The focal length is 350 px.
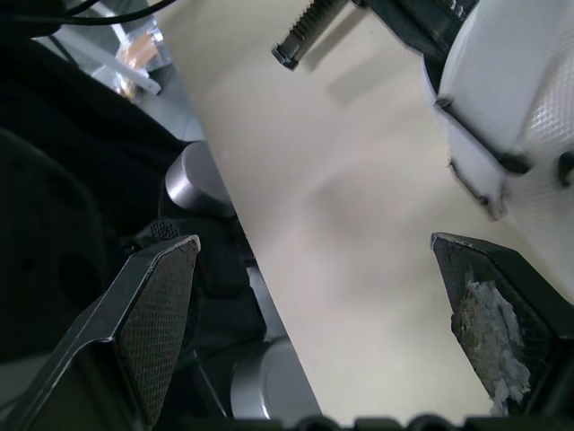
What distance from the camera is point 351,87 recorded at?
19.7cm

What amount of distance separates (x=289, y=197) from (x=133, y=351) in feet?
0.482

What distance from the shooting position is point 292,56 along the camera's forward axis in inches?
6.59

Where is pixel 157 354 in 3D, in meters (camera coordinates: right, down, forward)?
(-0.028, 0.028, 0.073)

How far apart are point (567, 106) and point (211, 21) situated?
0.278 m

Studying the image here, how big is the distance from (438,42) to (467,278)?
7.8 cm

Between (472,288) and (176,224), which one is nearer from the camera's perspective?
(472,288)

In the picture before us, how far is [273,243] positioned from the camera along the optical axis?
0.201 metres

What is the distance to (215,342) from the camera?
10.98 inches

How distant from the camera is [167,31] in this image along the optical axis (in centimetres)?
31.0

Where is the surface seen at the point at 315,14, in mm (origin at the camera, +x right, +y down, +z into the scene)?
(13, -97, 162)

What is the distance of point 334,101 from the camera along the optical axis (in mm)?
201

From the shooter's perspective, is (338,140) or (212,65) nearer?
(338,140)

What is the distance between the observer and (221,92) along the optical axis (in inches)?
10.10

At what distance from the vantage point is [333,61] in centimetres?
20.8

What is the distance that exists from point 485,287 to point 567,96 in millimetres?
46

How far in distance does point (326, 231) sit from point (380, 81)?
0.285 ft

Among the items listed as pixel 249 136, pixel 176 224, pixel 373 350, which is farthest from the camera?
pixel 176 224

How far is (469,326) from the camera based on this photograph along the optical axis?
81 millimetres

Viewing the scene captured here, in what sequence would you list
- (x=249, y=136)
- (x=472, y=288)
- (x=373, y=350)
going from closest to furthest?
(x=472, y=288), (x=373, y=350), (x=249, y=136)

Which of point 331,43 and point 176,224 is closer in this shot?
point 331,43

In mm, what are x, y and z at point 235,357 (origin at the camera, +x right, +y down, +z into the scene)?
(-43, 113, 286)
